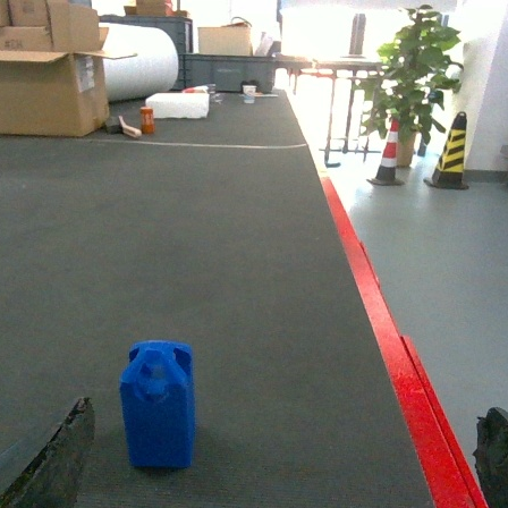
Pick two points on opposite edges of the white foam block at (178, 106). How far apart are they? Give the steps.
Real size ≈ 24.9 cm
Edge pixels: (147, 106), (209, 106)
Size in the image = 209 - 147 = 62 px
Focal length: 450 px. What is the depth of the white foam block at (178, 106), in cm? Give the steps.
Depth = focal length * real size / size in the image = 450 * 24.9 / 62 = 180.7 cm
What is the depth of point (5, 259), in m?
0.64
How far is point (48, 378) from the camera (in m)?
0.41
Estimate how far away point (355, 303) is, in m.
0.55
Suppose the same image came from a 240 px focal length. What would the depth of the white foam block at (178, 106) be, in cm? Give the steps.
Depth = focal length * real size / size in the image = 240 * 24.9 / 62 = 96.4 cm
